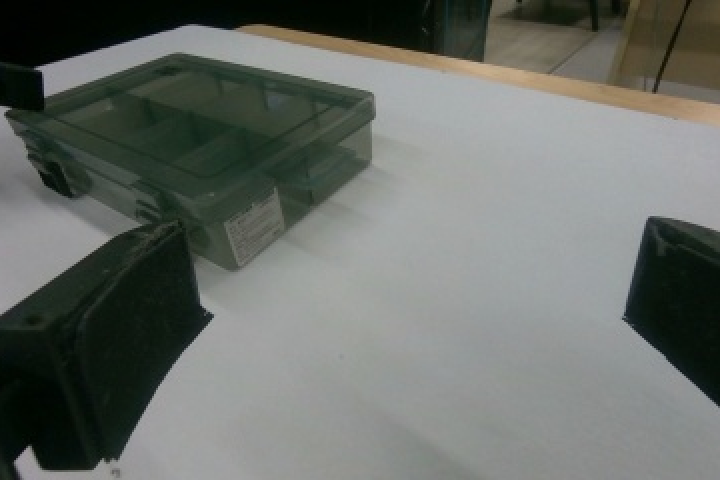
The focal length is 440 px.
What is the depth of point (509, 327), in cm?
18.6
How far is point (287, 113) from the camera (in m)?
0.269
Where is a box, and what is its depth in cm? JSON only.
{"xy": [215, 145], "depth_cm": 23.4}
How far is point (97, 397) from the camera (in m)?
0.060
